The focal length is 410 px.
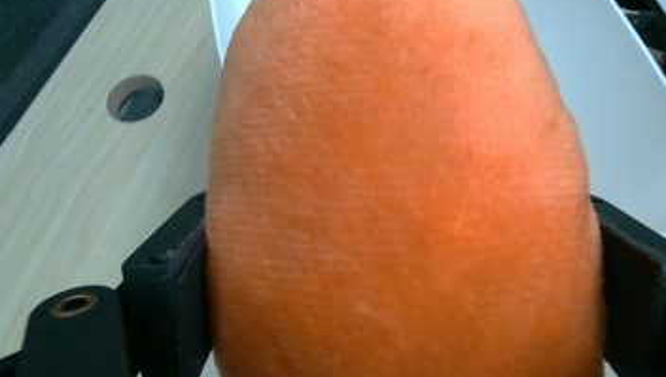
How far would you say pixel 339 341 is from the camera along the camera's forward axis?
6.0 cm

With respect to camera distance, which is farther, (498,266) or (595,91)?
(595,91)

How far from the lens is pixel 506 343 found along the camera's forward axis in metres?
0.061

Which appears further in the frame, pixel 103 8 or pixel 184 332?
pixel 103 8

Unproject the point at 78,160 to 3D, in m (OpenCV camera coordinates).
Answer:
(-0.207, -0.023, 0.345)

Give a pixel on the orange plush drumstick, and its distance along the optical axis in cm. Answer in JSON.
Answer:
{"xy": [400, 192], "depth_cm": 6.0}

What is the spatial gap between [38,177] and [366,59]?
369 millimetres

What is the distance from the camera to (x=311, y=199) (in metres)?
0.062

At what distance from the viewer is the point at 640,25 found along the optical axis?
29.2 cm

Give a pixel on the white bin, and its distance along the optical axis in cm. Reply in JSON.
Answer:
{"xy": [636, 118], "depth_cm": 18.6}

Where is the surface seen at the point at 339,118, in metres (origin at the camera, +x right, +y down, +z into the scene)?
(0.001, -0.011, 0.062)

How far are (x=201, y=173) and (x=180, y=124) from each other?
0.051m

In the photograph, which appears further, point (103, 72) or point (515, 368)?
point (103, 72)

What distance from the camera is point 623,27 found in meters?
0.189

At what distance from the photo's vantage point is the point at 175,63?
14.82 inches

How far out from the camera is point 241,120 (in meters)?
0.069

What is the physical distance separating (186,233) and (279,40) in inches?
1.47

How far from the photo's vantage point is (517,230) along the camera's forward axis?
61 mm

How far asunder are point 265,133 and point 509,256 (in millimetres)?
42
